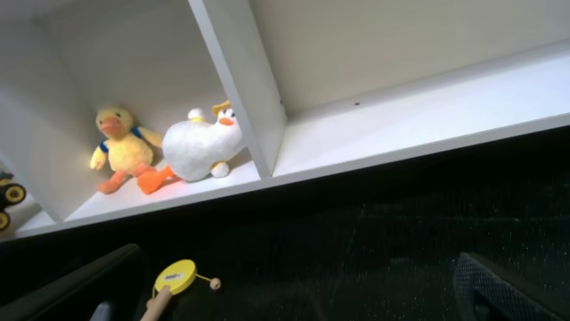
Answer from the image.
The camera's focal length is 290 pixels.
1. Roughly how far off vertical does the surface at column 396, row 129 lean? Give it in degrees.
90
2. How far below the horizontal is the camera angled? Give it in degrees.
26
